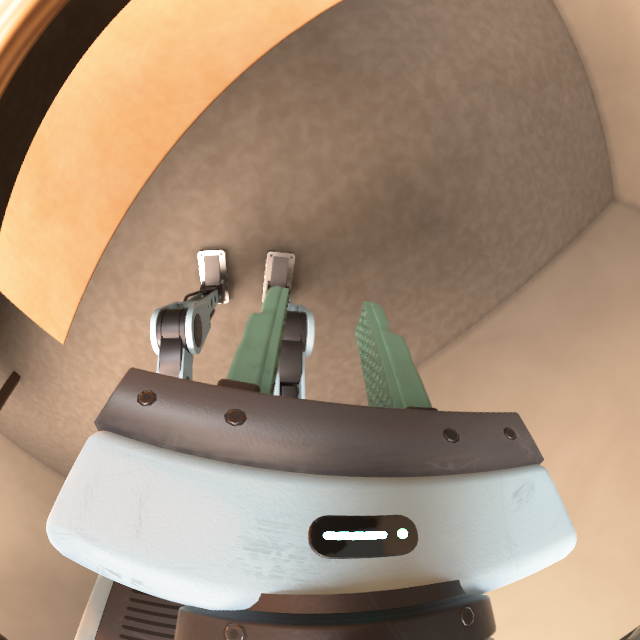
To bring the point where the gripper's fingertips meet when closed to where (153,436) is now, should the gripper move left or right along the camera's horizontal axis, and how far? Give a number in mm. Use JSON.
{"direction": "left", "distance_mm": 34}

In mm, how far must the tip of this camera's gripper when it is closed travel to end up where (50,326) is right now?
230

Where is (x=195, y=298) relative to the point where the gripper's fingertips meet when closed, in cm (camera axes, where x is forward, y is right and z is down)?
(58.9, -33.8, -5.3)

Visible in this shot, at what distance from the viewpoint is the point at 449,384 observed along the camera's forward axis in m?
1.161

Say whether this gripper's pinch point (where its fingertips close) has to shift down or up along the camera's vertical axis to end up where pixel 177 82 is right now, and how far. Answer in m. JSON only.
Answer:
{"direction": "up", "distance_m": 0.127}

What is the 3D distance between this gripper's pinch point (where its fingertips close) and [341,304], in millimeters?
939

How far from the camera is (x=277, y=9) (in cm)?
9.5

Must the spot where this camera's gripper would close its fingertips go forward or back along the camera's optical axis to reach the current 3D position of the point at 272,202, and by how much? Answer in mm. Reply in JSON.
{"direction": "forward", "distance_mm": 694}

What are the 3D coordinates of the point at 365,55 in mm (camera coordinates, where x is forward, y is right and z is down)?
(618, 136, -793)

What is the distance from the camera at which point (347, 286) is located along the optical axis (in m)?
1.049

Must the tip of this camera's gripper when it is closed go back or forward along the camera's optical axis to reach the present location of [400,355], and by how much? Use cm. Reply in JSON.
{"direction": "back", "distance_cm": 4.1}

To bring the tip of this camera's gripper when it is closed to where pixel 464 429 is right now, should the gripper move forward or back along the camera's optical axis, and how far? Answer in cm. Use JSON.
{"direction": "back", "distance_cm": 8.8}

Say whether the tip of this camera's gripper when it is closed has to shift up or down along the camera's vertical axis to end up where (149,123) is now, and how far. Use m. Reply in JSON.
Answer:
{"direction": "up", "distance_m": 0.108}

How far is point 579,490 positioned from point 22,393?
2.651 m

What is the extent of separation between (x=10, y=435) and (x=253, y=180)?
2.666 meters

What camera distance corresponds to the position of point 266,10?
9.5 centimetres

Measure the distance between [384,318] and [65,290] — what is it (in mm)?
225

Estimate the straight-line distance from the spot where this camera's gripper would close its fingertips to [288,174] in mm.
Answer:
790

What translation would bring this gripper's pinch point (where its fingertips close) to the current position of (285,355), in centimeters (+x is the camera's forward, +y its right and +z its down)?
(37.1, -6.4, 6.9)

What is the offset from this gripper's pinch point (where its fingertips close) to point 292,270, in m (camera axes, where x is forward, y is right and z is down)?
(0.804, -0.093, -0.159)
